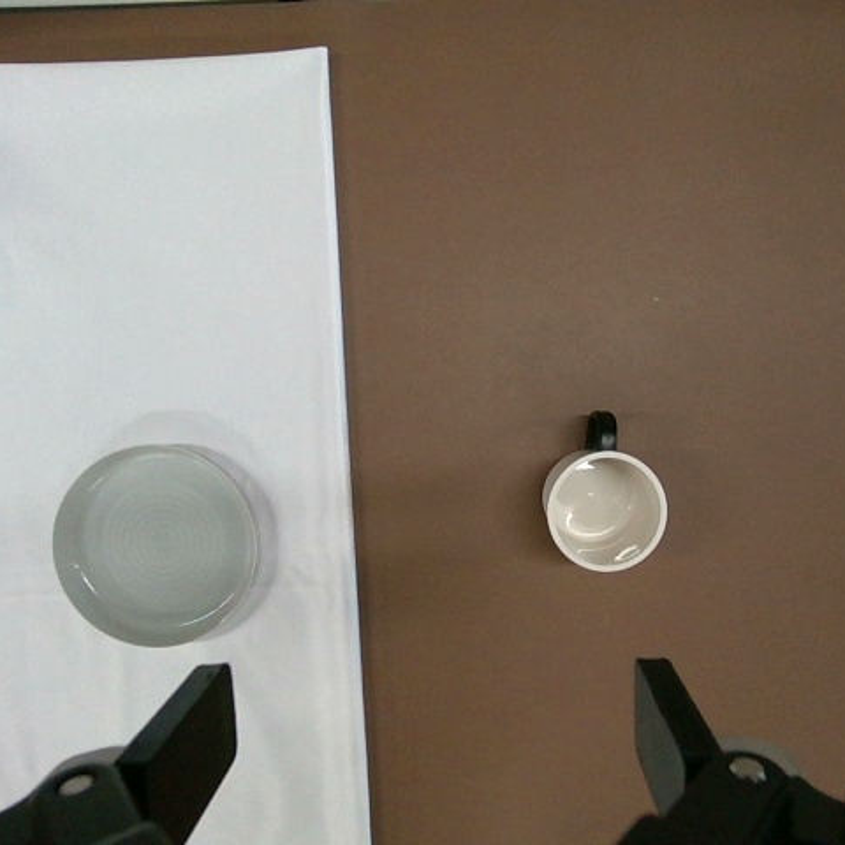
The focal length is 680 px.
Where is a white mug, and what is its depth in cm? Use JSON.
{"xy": [606, 511], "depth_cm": 61.5}
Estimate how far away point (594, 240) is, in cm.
61.1
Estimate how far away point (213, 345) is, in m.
0.618
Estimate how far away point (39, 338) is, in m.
0.619
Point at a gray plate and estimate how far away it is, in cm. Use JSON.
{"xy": [155, 544], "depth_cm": 62.2}
